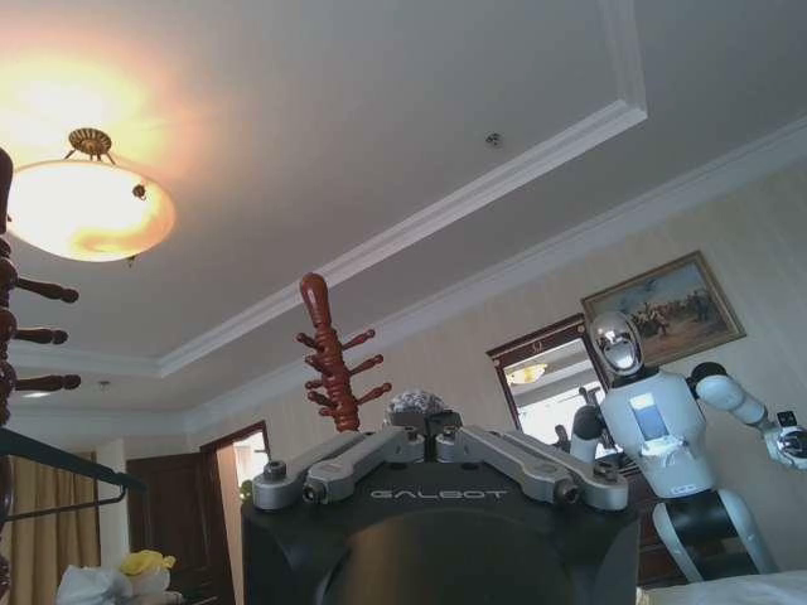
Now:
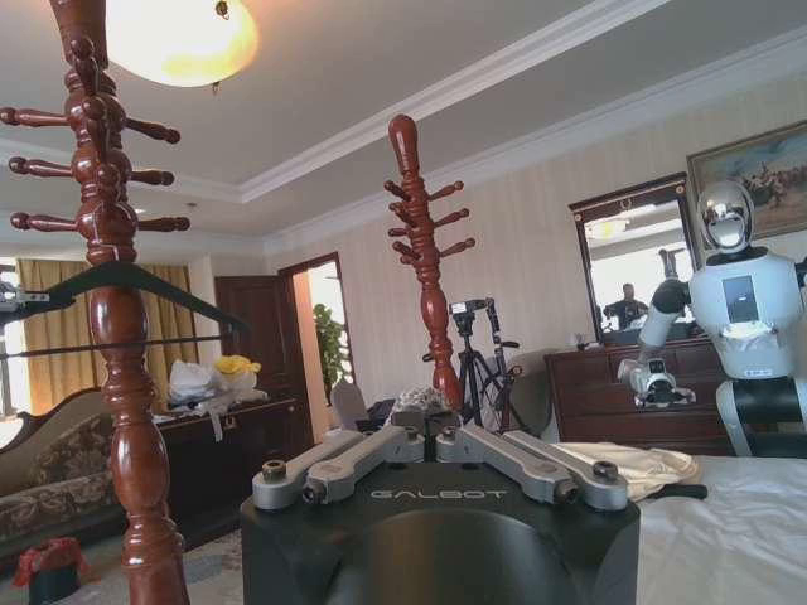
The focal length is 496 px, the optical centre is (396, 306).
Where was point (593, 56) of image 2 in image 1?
[483, 222]
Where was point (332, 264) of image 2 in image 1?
[259, 434]
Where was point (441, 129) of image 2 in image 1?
[359, 291]
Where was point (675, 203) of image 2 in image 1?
[580, 342]
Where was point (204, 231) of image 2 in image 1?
[118, 411]
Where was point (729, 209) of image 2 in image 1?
[617, 335]
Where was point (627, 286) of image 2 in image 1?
[559, 428]
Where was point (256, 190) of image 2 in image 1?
[176, 363]
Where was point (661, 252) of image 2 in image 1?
[581, 391]
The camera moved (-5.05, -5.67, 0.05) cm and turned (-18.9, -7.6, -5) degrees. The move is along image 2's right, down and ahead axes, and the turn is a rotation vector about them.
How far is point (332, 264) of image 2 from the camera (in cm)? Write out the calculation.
In image 1: (259, 434)
Lens distortion: small
Without the rotation = (259, 434) rotated by (18.9, 7.6, 5) degrees = (328, 257)
Disparity in y = 257 − 264 = -7 px, too small to triangulate
Depth by eye ≈ 511.4 cm
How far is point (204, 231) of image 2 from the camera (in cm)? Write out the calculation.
In image 1: (118, 411)
Lens distortion: small
Without the rotation = (118, 411) rotated by (18.9, 7.6, 5) degrees = (200, 224)
Disparity in y = 224 − 231 = -7 px, too small to triangulate
Depth by eye ≈ 503.2 cm
